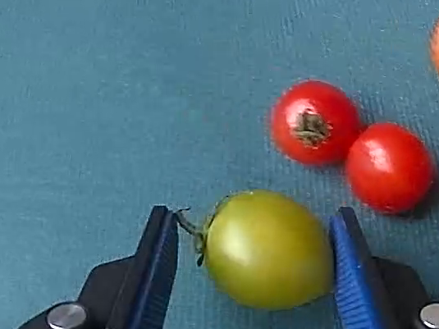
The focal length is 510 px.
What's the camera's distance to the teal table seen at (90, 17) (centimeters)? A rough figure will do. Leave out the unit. 22
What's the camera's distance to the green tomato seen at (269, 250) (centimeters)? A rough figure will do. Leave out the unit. 11
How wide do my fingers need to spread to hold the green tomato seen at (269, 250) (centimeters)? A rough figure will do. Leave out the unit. 3
